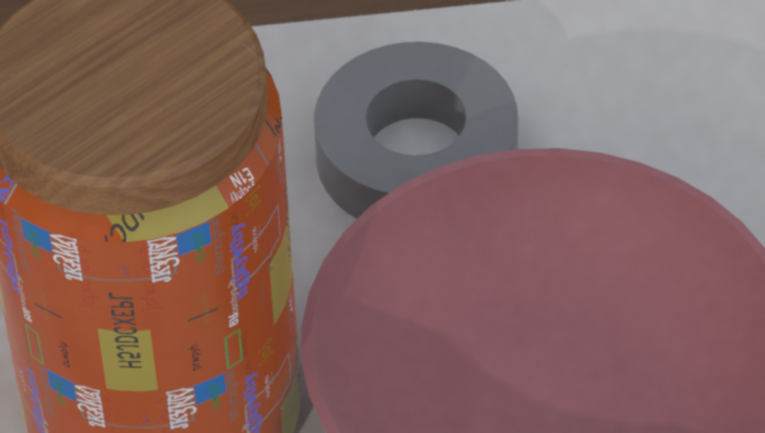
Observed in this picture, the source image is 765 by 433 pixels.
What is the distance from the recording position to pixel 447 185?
0.967 metres

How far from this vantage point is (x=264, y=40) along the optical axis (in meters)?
1.050

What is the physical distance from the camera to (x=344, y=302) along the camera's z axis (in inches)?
37.29

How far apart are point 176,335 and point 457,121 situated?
188 millimetres

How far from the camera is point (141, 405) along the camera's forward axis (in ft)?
2.890

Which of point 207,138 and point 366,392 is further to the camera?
point 366,392

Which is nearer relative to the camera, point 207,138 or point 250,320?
point 207,138

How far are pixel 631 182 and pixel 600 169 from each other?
0.010m

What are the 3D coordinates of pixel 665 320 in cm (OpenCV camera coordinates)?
(8.6, 3.2, 96.2)

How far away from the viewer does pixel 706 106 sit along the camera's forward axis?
1.027 metres

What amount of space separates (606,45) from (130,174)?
0.274m

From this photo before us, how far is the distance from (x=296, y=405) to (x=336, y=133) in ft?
0.337

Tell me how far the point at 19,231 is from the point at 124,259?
0.031m

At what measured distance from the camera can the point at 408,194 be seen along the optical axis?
37.83 inches

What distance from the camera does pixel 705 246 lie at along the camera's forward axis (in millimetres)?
958

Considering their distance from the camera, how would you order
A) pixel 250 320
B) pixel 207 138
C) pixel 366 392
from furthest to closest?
pixel 366 392, pixel 250 320, pixel 207 138

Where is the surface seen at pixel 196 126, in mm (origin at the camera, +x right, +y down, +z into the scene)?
(-49, -23, 823)

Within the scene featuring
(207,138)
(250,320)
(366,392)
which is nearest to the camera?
(207,138)

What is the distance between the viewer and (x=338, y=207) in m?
1.003

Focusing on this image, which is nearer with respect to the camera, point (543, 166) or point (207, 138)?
point (207, 138)

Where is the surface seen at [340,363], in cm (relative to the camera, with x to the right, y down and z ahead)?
(-1.3, 4.4, 93.8)

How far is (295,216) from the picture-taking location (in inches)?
39.40

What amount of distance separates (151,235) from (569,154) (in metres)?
0.187
